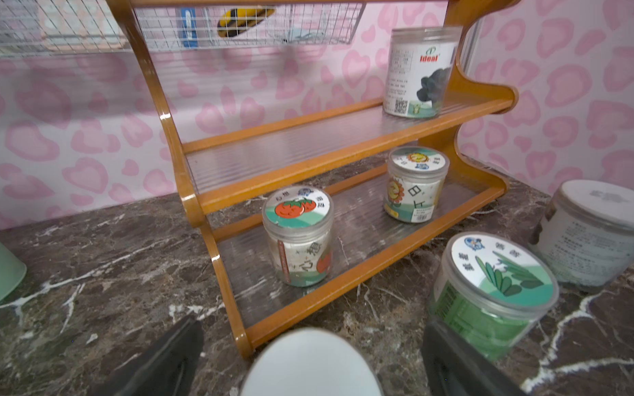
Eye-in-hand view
Prompt: So how far away from us is the tomato-lid jar near 297,237 in this picture? A rough figure will do. Spell it out.
Response: Two hundred thirty-six millimetres

Prompt: Which is further off, the white-lidded jar near 310,365 or the sunflower-lid jar near 414,184?
Response: The sunflower-lid jar

Prompt: how far away is the spot at 545,252 from the camera in this shot
A rough figure will do. Spell it out.
Response: Two hundred ninety-nine millimetres

Prompt: So how far away from us is the spot at 58,221 in this picture? A rough figure will do. Spell it out.
Response: Four hundred twenty-four millimetres

Prompt: From the camera, how far is the spot at 218,327? A rough figure will do. Spell it out.
Response: Two hundred sixty-three millimetres

Prompt: i need the depth for the spot at 176,112
A rough figure will do. Spell it out.
Response: Four hundred thirty-six millimetres

Prompt: Based on this photo, what's the distance between the white-lidded jar near 310,365 and the tomato-lid jar near 297,237? A rough figure will do. Spell it out.
Response: One hundred twelve millimetres

